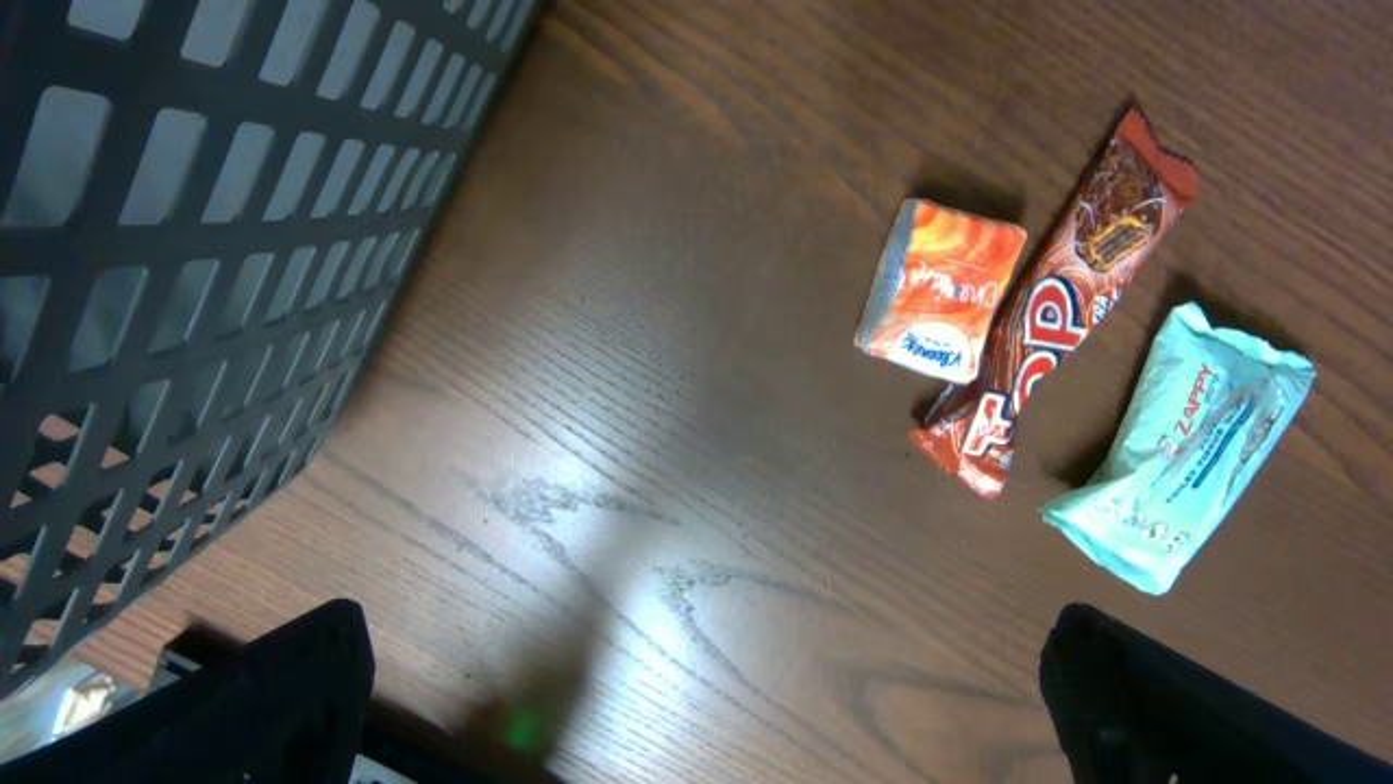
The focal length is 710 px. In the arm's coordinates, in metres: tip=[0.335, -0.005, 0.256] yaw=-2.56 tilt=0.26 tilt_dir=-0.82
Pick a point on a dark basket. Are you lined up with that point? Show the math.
Dark basket: at (240, 133)
Spot straight below the gripper: (724, 352)
Offset right in the image: about -0.112 m
Offset up in the image: about 0.077 m
Image right, in the arm's axes = (cos(yaw), sin(yaw)) = (cos(-2.56), sin(-2.56)) = (-0.836, -0.549)
Image up, in the arm's axes = (-sin(yaw), cos(yaw)) = (0.549, -0.836)
Move = offset right * image right + offset up * image up = -0.112 * (-0.836, -0.549) + 0.077 * (0.549, -0.836) = (0.136, -0.003) m
Goal = tip + move = (0.335, -0.005) + (0.136, -0.003) = (0.471, -0.008) m
Length of the move = sqrt(0.136^2 + (-0.003)^2) = 0.136 m
Lined up (within 0.02 m)? 0.136 >= 0.02, so no
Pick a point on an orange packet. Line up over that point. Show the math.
Orange packet: at (950, 253)
Spot straight below the gripper: (724, 352)
Offset right in the image: about 0.098 m
Offset up in the image: about 0.051 m
Image right, in the arm's axes = (cos(yaw), sin(yaw)) = (cos(-2.56), sin(-2.56)) = (-0.836, -0.549)
Image up, in the arm's axes = (-sin(yaw), cos(yaw)) = (0.549, -0.836)
Move = offset right * image right + offset up * image up = 0.098 * (-0.836, -0.549) + 0.051 * (0.549, -0.836) = (-0.054, -0.096) m
Goal = tip + move = (0.335, -0.005) + (-0.054, -0.096) = (0.281, -0.101) m
Length of the move = sqrt((-0.054)^2 + (-0.096)^2) = 0.110 m
Lined up before moving (within 0.02 m)? 0.110 >= 0.02, so no
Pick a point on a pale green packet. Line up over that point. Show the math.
Pale green packet: at (1222, 388)
Spot straight below the gripper: (724, 352)
Offset right in the image: about 0.220 m
Offset up in the image: about -0.006 m
Image right, in the arm's axes = (cos(yaw), sin(yaw)) = (cos(-2.56), sin(-2.56)) = (-0.836, -0.549)
Image up, in the arm's axes = (-sin(yaw), cos(yaw)) = (0.549, -0.836)
Move = offset right * image right + offset up * image up = 0.220 * (-0.836, -0.549) + (-0.006) * (0.549, -0.836) = (-0.187, -0.116) m
Goal = tip + move = (0.335, -0.005) + (-0.187, -0.116) = (0.148, -0.121) m
Length of the move = sqrt((-0.187)^2 + (-0.116)^2) = 0.220 m
Lined up before moving (within 0.02 m)? 0.220 >= 0.02, so no
